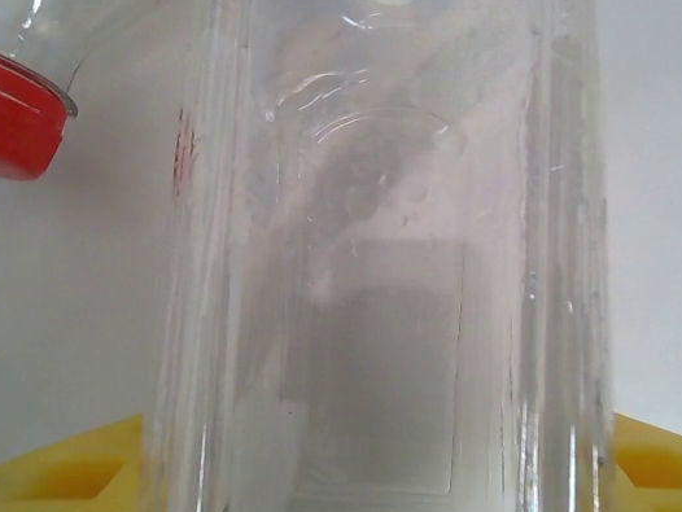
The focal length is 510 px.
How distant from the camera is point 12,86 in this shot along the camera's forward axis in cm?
9.8

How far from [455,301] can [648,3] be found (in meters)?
0.116

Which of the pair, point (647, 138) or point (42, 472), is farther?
point (647, 138)

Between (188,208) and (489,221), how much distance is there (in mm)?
82

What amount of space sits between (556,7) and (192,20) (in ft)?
0.366

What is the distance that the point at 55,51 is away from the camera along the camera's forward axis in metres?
0.146

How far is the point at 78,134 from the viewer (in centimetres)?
14.2

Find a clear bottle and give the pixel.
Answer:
[385,249]

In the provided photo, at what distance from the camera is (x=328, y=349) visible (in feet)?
0.432

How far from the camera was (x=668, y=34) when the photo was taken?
0.497ft

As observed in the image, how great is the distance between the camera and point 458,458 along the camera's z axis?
0.417ft

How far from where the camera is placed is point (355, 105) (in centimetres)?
14.6

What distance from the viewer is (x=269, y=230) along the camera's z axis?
0.452ft

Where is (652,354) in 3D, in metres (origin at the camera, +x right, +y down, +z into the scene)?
(0.083, 0.026, 0.132)

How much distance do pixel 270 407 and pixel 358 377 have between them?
0.076 ft

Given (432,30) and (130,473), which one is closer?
(130,473)

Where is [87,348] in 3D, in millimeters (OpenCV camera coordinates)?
(-64, 23, 131)
